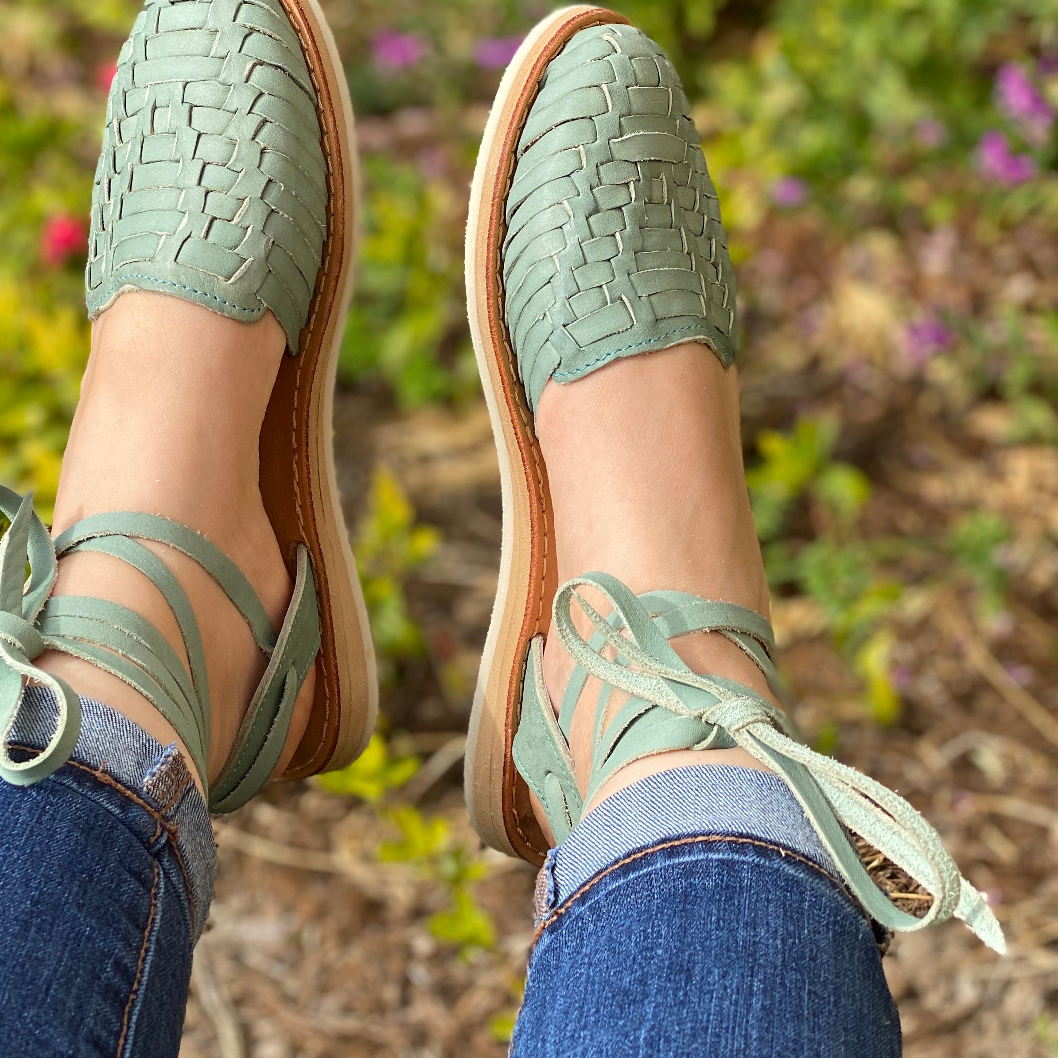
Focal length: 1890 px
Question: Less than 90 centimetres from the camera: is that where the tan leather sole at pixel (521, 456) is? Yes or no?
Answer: Yes

